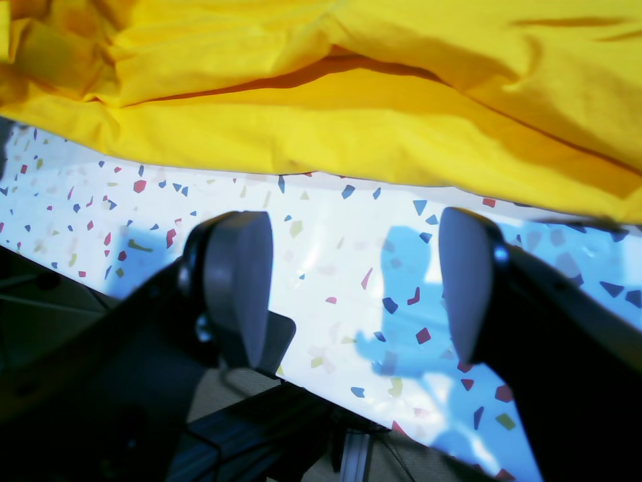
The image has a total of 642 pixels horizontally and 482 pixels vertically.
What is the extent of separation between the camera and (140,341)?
7.1cm

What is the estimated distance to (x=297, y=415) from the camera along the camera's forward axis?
1.655 ft

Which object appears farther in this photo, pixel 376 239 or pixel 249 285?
pixel 376 239

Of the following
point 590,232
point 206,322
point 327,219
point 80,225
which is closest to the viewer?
point 206,322

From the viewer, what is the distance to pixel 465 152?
0.21 metres

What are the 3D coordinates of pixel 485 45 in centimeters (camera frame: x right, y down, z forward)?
(8.6, -10.3, 18.5)

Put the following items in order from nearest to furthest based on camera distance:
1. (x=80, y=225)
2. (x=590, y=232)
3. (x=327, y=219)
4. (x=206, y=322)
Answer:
(x=206, y=322)
(x=590, y=232)
(x=327, y=219)
(x=80, y=225)

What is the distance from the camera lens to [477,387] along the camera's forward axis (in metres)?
0.20

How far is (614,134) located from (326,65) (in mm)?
184

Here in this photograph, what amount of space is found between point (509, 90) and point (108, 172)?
0.34m

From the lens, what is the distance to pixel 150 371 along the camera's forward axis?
7.3 centimetres

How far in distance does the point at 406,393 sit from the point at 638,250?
148mm

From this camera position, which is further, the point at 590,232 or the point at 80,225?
the point at 80,225

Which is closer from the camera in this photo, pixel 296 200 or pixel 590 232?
pixel 590 232

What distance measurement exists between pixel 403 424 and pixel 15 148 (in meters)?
0.48

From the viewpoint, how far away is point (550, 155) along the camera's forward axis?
0.642 ft

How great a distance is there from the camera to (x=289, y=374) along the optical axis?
0.829 ft

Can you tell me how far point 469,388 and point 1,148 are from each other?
1.724 feet

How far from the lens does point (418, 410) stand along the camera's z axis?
0.698 feet

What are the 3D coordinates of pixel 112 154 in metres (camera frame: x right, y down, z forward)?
(-0.188, -0.078, 0.349)

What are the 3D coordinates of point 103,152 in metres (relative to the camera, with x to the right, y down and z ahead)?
(-0.197, -0.080, 0.351)

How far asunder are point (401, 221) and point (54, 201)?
0.35 meters

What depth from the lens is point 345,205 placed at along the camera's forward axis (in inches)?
10.06
